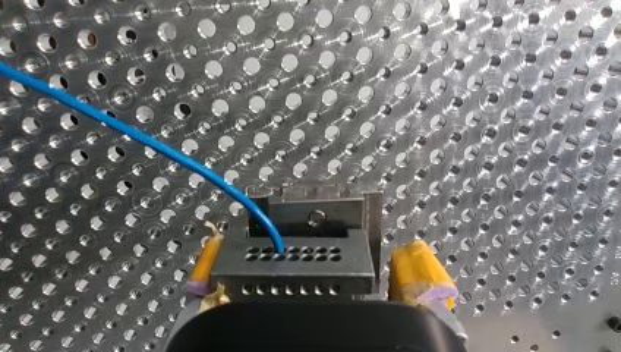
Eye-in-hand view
The distance separating the connector near x=293, y=272 and the surface at x=160, y=43 is roughly 159 mm.
The camera sees the connector near x=293, y=272 at a depth of 115 mm.
Between the surface at x=573, y=258 and the surface at x=208, y=123, the one that comes first in depth is the surface at x=208, y=123.
The range from the camera to the surface at x=85, y=94 is 231 mm.
The range from the camera to the surface at x=312, y=131 is 243 mm.
Of the surface at x=336, y=263 and the surface at x=160, y=43, nearest the camera position is the surface at x=336, y=263.
The range from the camera to the surface at x=19, y=109 is 229 mm.
